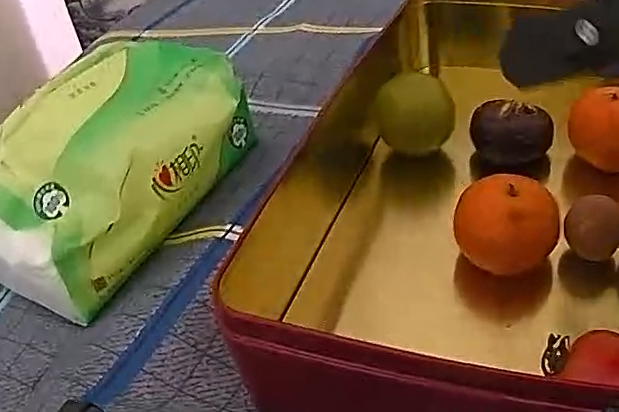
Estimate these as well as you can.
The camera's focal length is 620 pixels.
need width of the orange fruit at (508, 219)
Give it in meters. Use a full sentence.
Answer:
The width across the orange fruit at (508, 219) works out to 0.038 m.
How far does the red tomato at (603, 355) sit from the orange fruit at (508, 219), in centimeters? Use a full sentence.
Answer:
The distance of the orange fruit at (508, 219) from the red tomato at (603, 355) is about 6.4 cm.
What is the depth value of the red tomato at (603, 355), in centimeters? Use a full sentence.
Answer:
The red tomato at (603, 355) appears at a camera distance of 15.7 cm.
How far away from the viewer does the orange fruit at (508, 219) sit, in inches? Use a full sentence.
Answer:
The estimated depth of the orange fruit at (508, 219) from the camera is 8.1 in.
